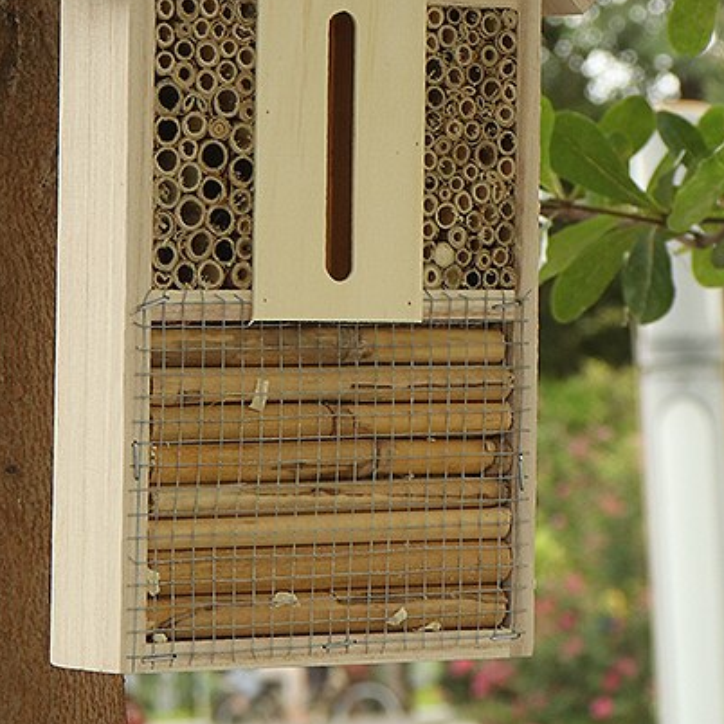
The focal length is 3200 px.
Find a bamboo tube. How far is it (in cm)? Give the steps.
Location: (332, 570)
Edges: (152, 573), (512, 562)
Apparent span = √((512 - 152)² + (573 - 562)²) = 360 px
True span ≈ 11.0 cm
Distance = focal length × true span / apparent span = 3200 × 11.0 / 360 = 97.8 cm
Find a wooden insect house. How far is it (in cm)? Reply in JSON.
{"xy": [299, 208], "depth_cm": 96.2}
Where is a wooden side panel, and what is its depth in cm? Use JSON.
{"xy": [98, 307], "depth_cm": 95.3}
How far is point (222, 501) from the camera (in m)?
0.962
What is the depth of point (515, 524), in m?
1.008
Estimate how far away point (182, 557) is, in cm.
95.2
